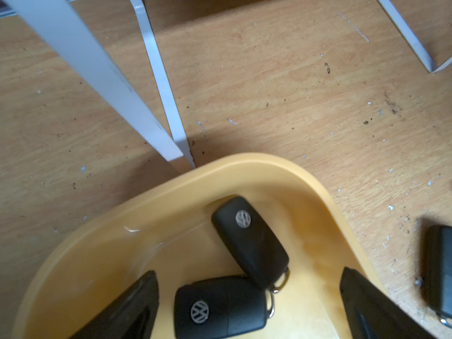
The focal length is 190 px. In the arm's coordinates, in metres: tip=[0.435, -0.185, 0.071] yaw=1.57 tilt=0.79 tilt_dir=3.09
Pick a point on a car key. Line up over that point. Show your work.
Car key: at (219, 308)
Where the gripper would land: (245, 269)
Error right in the picture: about -0.017 m
Error up in the picture: about -0.023 m
Picture right, in the arm's axes = (cos(yaw), sin(yaw)) = (cos(1.57), sin(1.57)) = (0.001, 1.000)
Picture up, in the arm's axes = (-sin(yaw), cos(yaw)) = (-1.000, 0.001)
Move = error right * picture right + error up * picture up = -0.017 * (0.001, 1.000) + (-0.023) * (-1.000, 0.001) = (0.023, -0.017) m
New position = tip + move = (0.435, -0.185) + (0.023, -0.017) = (0.458, -0.202) m
Distance to move = sqrt(0.023^2 + (-0.017)^2) = 0.029 m
Lined up before the move (within 0.02 m)? 0.029 >= 0.02, so no
